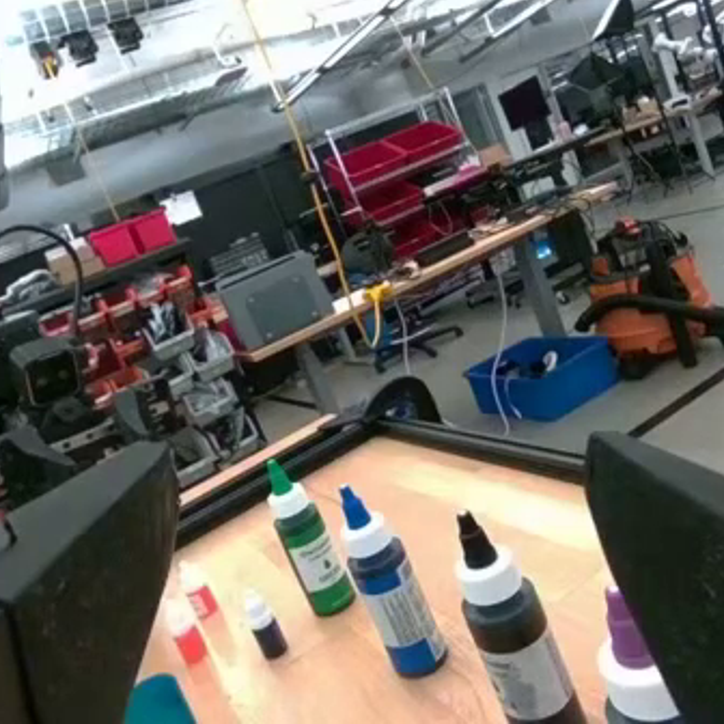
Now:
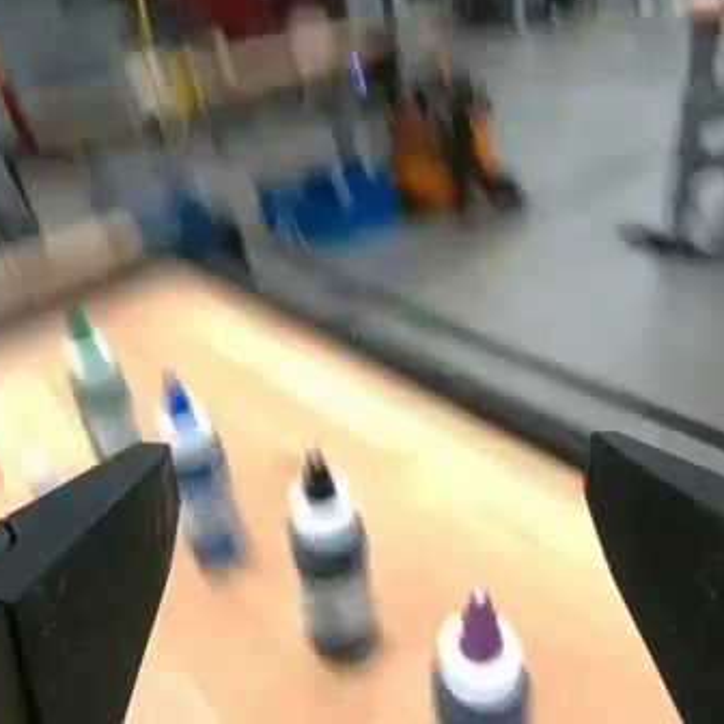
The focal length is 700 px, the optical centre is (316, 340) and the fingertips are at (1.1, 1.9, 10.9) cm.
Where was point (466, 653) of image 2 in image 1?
[619, 658]
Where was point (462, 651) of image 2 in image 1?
[616, 658]
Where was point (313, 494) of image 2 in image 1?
[473, 560]
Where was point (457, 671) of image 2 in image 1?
[616, 679]
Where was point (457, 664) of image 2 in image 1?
[615, 673]
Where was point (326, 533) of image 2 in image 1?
[489, 599]
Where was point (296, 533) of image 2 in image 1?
[467, 611]
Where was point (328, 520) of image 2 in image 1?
[490, 584]
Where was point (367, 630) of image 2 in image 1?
[564, 710]
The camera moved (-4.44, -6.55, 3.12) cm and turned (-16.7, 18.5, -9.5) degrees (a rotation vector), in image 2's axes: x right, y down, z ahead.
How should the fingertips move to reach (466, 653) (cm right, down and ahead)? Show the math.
Match in image 1: (619, 658)
Lens distortion: small
With the camera's turn undone = (619, 658) rotated by (16.7, -18.5, 9.5) degrees = (330, 443)
Parallax in y = 443 - 653 = -210 px
Pixels from centre = 443 - 340 = 103 px
Depth = (focal length · move down - pixels from centre · move ahead) / parallax = (700 · (-6.55) - 103 · 3.12) / (-210) = (-4585 - 321.36) / (-210) = -4906.36 / (-210) = 23.4 cm
Right of the camera = (x - centre x) · depth / focal length = (466 - 316) · 23.4 / 700 = 5.0 cm
Down from the camera = (y - centre y) · depth / focal length = (653 - 340) · 23.4 / 700 = 10.5 cm
Offset = (right, down, depth) - fingertips = (5.0, 10.5, 23.4) - (1.1, 1.9, 10.9) = (3.9, 8.6, 12.5) cm
Would closing now pinch that exact spot? no
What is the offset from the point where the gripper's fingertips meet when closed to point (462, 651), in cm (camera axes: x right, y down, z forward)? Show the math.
Match in image 1: (616, 658)
Lens distortion: small
With the camera's turn undone = (616, 658) rotated by (16.7, -18.5, 9.5) degrees = (328, 442)
Parallax in y = 442 - 651 = -209 px
Pixels from centre = 442 - 340 = 102 px
Depth = (focal length · move down - pixels from centre · move ahead) / parallax = (700 · (-6.55) - 102 · 3.12) / (-209) = (-4585 - 318.24) / (-209) = -4903.24 / (-209) = 23.5 cm
Right of the camera = (x - centre x) · depth / focal length = (462 - 316) · 23.5 / 700 = 4.9 cm
Down from the camera = (y - centre y) · depth / focal length = (651 - 340) · 23.5 / 700 = 10.4 cm
Offset = (right, down, depth) - fingertips = (4.9, 10.4, 23.5) - (1.1, 1.9, 10.9) = (3.8, 8.5, 12.6) cm
Would closing now pinch that exact spot? no
